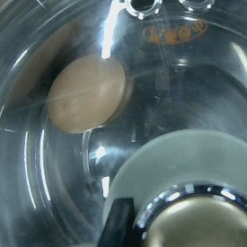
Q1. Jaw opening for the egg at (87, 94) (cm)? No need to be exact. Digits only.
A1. 6

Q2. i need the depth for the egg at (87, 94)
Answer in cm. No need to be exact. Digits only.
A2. 26

